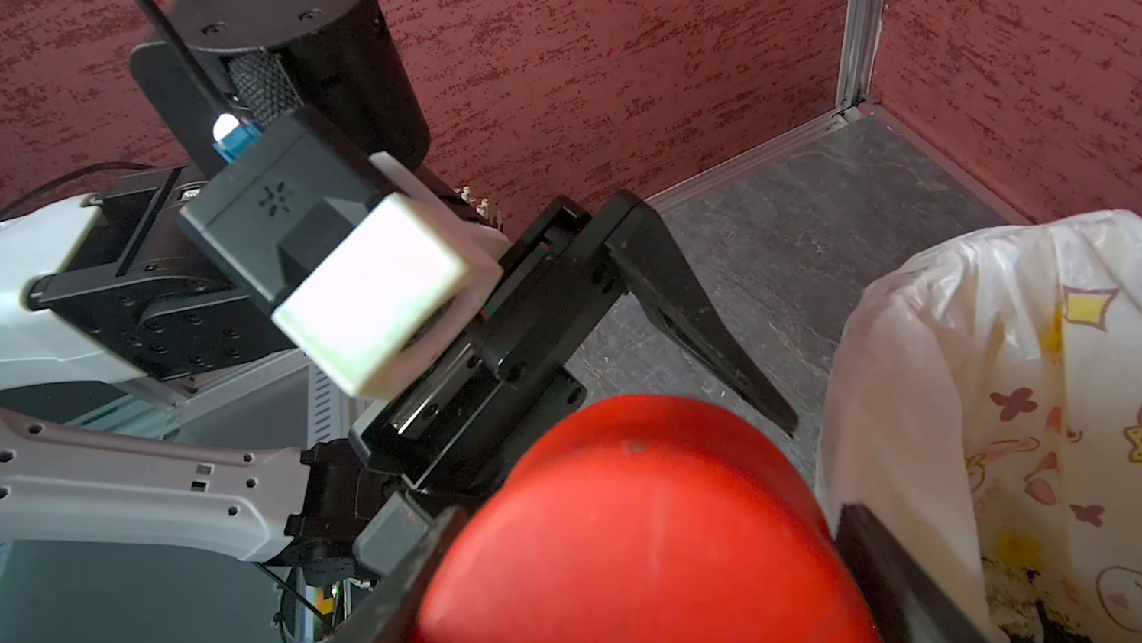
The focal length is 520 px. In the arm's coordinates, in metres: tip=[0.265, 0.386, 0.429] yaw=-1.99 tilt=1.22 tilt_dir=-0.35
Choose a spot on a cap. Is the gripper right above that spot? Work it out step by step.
Cap: pixel (652, 579)
Going straight down, the gripper lands at: (649, 544)
Gap right in the image ≈ 0.005 m
Gap up in the image ≈ -0.012 m
Image right, in the arm's axes = (cos(yaw), sin(yaw)) = (cos(-1.99), sin(-1.99)) = (-0.407, -0.913)
Image up, in the arm's axes = (-sin(yaw), cos(yaw)) = (0.913, -0.407)
Move = gap right * image right + gap up * image up = 0.005 * (-0.407, -0.913) + (-0.012) * (0.913, -0.407) = (-0.013, 0.000) m
Goal = tip + move = (0.265, 0.386) + (-0.013, 0.000) = (0.252, 0.386) m
Length of the move = sqrt((-0.013)^2 + 0.000^2) = 0.013 m
Lined up (within 0.02 m)? 0.013 < 0.02, so yes
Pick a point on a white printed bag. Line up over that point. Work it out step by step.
White printed bag: pixel (1113, 358)
Going straight down, the gripper lands at: (649, 544)
Gap right in the image ≈ 0.196 m
Gap up in the image ≈ 0.104 m
Image right, in the arm's axes = (cos(yaw), sin(yaw)) = (cos(-1.99), sin(-1.99)) = (-0.407, -0.913)
Image up, in the arm's axes = (-sin(yaw), cos(yaw)) = (0.913, -0.407)
Move = gap right * image right + gap up * image up = 0.196 * (-0.407, -0.913) + 0.104 * (0.913, -0.407) = (0.015, -0.221) m
Goal = tip + move = (0.265, 0.386) + (0.015, -0.221) = (0.280, 0.165) m
Length of the move = sqrt(0.015^2 + (-0.221)^2) = 0.222 m
Lined up already (within 0.02 m)? 0.222 >= 0.02, so no
